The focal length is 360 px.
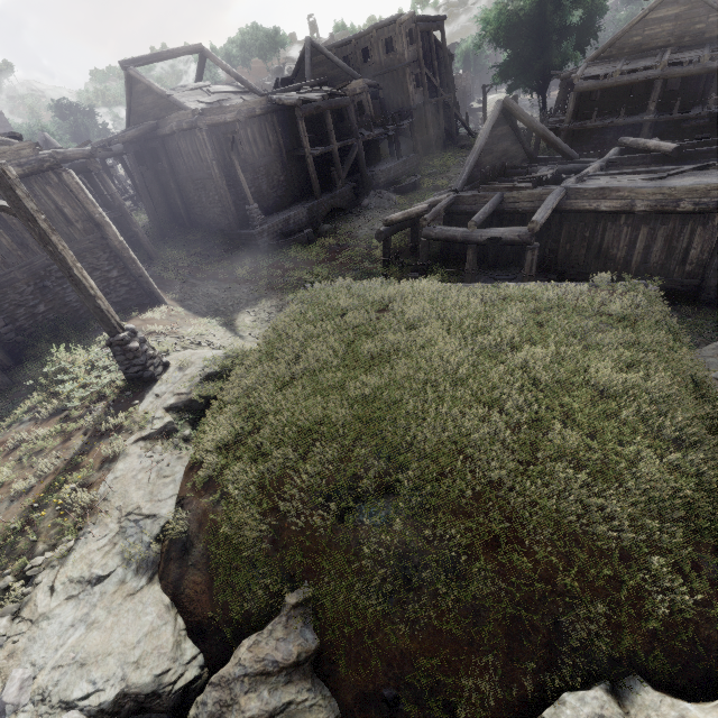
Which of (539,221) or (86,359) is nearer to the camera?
(86,359)

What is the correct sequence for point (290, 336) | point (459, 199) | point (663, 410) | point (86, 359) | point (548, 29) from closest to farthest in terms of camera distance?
point (663, 410), point (290, 336), point (86, 359), point (459, 199), point (548, 29)

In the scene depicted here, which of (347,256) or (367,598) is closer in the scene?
(367,598)

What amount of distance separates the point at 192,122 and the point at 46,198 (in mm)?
10503

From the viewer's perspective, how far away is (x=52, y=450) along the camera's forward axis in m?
7.23

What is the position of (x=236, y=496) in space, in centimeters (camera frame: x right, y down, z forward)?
(-177, 198, 516)

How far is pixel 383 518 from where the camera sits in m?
4.56

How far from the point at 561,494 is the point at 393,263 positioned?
50.4 feet

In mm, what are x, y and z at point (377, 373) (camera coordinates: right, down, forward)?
(319, 242, 6184)

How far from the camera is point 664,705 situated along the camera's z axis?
10.5 ft

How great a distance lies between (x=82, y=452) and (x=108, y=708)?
4.35 meters

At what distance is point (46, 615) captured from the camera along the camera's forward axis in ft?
15.2

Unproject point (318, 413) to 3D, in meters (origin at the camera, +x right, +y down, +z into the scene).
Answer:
(-0.64, 0.85, 5.63)

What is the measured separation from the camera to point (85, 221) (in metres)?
12.1

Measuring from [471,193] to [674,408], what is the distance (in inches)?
521

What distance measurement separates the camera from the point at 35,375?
384 inches

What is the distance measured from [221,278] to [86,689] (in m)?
16.7

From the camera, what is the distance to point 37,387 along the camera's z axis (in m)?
9.28

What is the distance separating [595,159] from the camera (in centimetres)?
1697

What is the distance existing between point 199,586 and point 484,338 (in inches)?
229

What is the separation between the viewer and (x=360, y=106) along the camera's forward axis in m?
27.0

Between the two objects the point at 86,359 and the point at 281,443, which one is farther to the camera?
the point at 86,359

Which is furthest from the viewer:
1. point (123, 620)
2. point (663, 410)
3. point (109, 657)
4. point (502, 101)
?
point (502, 101)
